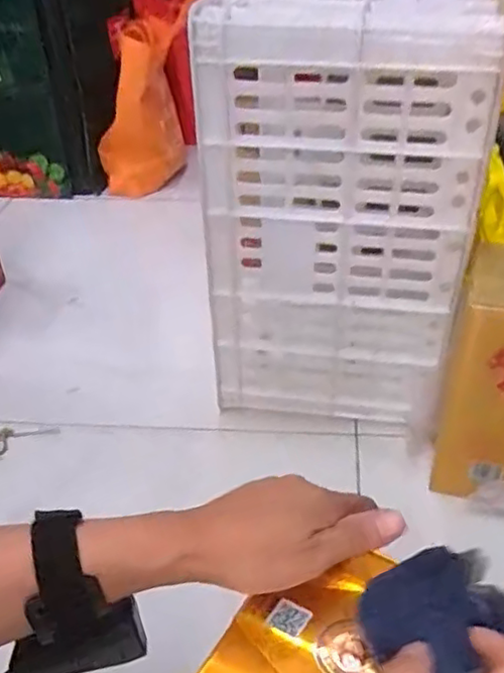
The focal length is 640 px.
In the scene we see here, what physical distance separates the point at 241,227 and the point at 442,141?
0.242 m

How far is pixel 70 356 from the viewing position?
1.116 metres

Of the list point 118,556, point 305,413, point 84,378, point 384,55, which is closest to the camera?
point 118,556

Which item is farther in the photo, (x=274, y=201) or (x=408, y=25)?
(x=274, y=201)

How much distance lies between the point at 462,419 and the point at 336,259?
244mm

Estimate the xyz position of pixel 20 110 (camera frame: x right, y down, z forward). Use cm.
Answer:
(-55.7, -53.6, 165.4)

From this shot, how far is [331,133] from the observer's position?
0.710 metres

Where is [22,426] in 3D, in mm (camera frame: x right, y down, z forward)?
(-338, 134, 948)

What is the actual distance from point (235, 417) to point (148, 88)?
3.435 ft

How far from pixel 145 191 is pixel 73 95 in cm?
27.7

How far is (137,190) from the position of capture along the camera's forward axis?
1783mm

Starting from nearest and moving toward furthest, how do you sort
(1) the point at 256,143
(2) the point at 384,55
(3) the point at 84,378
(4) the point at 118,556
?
(4) the point at 118,556, (2) the point at 384,55, (1) the point at 256,143, (3) the point at 84,378

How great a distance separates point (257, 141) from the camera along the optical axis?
73.0 cm

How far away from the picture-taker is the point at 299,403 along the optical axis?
0.921 m

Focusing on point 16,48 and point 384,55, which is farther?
point 16,48

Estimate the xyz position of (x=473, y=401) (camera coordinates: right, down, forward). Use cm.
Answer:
(25.5, 7.5, 72.8)

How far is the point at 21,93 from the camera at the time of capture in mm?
1643

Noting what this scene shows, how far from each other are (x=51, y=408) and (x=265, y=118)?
539mm

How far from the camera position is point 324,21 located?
26.07 inches

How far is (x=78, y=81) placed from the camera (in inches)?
65.03

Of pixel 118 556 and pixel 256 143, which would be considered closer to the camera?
pixel 118 556

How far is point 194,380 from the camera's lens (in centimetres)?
103.9

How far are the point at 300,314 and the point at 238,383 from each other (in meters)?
0.143
